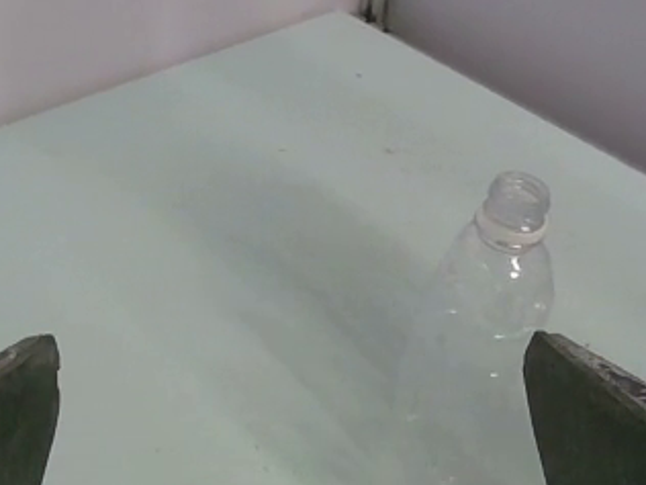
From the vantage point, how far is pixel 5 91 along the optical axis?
70.1cm

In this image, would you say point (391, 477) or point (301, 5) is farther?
point (301, 5)

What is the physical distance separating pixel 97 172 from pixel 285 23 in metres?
0.344

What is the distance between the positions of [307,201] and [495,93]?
0.931 feet

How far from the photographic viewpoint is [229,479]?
0.462 metres

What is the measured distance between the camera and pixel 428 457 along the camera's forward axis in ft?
1.599

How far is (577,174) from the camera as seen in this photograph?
73.8 centimetres

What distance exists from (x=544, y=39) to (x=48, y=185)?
20.90 inches

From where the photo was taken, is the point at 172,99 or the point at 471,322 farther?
the point at 172,99

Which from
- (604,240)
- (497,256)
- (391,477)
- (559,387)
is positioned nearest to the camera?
(559,387)

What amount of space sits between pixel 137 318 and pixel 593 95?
54.1cm

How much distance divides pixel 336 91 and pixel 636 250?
1.070 ft

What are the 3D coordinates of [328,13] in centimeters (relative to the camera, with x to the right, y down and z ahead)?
(0.5, -26.9, 94.6)

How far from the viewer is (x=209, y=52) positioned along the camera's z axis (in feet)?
2.796

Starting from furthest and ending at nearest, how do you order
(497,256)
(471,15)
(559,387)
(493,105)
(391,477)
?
(471,15)
(493,105)
(391,477)
(497,256)
(559,387)

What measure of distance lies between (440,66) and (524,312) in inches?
21.49

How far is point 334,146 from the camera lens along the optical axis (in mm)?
734

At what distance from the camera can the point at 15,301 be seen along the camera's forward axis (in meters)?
0.551

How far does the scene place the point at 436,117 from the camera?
0.789m

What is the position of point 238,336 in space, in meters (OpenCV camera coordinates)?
(-0.059, 0.065, 0.546)

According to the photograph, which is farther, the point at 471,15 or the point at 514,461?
the point at 471,15

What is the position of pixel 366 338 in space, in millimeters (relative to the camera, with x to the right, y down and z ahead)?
(30, 67, 557)

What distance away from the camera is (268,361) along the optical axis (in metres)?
0.533
